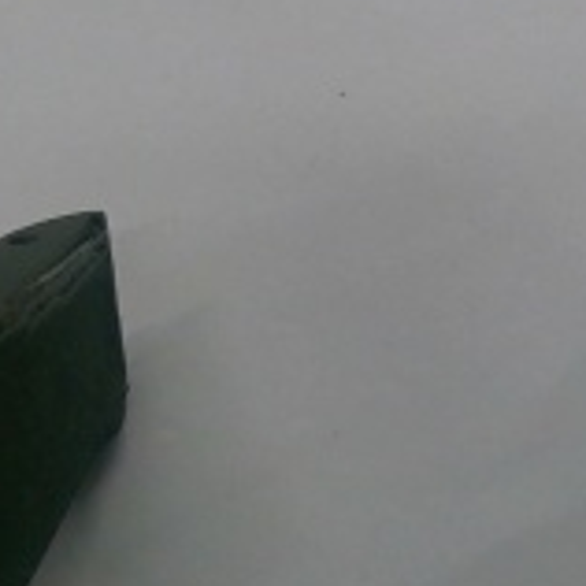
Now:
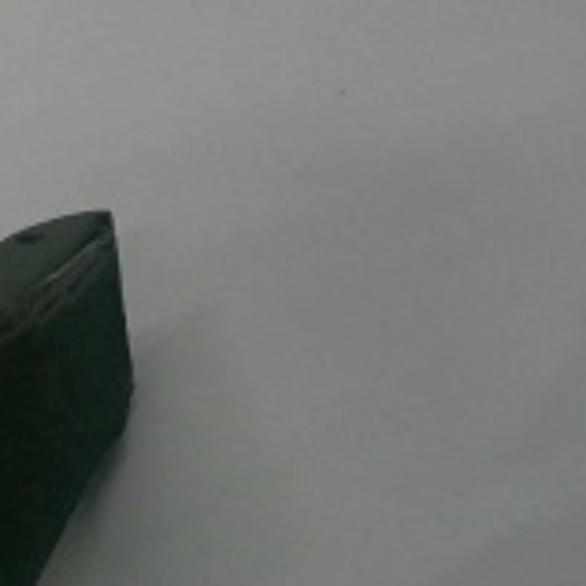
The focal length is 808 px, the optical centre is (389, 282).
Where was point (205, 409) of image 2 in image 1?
[202, 412]
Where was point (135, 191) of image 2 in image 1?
[132, 192]
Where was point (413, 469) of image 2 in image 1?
[412, 472]
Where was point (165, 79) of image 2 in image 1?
[164, 81]
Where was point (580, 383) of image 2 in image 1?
[582, 385]
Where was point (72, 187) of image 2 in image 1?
[70, 188]
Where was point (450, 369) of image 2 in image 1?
[450, 370]
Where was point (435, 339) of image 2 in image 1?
[435, 341]
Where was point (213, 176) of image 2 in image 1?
[212, 177]
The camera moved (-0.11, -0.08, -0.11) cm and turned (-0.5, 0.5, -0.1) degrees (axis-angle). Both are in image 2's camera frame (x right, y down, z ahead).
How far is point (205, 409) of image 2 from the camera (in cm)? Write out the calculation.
Same point in image 1: (202, 412)
Lens distortion: small
With the camera's turn undone = (202, 412) rotated by (0.5, -0.5, 0.1) degrees = (195, 405)
Parallax in x = 195 - 205 = -10 px
Pixels from centre = 195 - 389 = -194 px
Depth = (focal length · move right - pixels from centre · move ahead) / parallax = (808 · (-0.11) - (-194) · (-0.11)) / (-10) = (-88.88 - 21.34) / (-10) = -110.22 / (-10) = 11.0 cm
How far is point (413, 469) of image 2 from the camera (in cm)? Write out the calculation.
Same point in image 1: (412, 472)
Lens distortion: small
With the camera's turn undone = (412, 472) rotated by (0.5, -0.5, 0.1) degrees = (405, 465)
Parallax in x = 405 - 413 = -8 px, too small to triangulate
Depth ≈ 10.0 cm
